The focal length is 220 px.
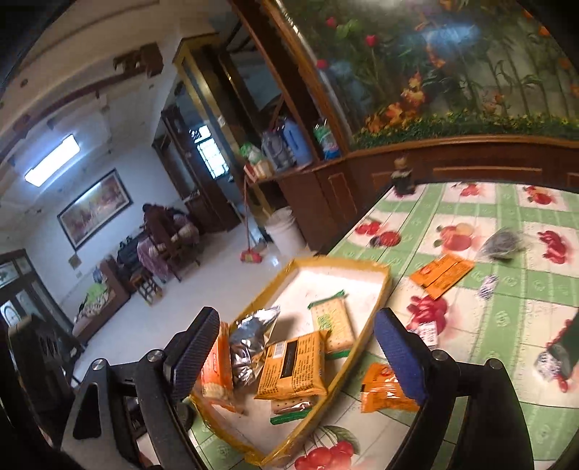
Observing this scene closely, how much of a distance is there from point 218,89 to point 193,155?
1.84 metres

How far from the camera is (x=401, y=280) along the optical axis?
1.013 feet

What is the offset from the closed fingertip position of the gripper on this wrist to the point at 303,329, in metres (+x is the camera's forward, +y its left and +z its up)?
(0.177, -0.011, -0.080)

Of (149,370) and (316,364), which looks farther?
(316,364)

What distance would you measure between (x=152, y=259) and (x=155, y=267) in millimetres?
177

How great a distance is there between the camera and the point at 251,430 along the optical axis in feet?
0.64

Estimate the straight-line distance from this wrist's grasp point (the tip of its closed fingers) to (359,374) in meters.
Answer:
0.16

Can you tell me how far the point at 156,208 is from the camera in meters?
2.59

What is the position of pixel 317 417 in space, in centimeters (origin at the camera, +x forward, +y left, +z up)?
(17.2, -2.2, -16.4)

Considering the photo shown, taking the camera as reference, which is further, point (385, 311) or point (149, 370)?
point (385, 311)

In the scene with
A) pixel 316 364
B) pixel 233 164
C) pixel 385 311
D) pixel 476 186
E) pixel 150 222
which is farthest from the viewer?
pixel 150 222

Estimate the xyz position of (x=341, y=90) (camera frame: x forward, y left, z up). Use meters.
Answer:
(1.108, -0.286, 0.990)

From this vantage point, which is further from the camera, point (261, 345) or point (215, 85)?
point (215, 85)

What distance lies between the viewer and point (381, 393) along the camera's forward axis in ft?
0.57

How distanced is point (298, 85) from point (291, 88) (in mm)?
69

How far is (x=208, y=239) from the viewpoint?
3.95 meters

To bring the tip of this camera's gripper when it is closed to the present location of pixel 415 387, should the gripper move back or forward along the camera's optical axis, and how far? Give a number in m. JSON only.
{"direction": "back", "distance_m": 0.067}

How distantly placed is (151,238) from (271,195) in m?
1.87

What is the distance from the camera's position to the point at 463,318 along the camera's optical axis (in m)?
0.20

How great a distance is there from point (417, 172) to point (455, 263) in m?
1.04

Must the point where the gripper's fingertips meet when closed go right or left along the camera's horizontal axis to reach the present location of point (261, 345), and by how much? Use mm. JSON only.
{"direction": "left", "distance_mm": 43}

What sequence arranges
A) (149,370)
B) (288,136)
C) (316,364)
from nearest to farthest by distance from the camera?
(149,370), (316,364), (288,136)

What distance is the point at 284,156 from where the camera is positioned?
1.61m

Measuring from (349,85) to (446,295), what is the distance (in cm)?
133.0

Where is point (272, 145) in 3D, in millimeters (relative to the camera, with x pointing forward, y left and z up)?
(1548, 175, 779)

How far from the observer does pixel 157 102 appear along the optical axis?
8.417ft

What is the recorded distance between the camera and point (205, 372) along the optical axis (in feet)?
0.80
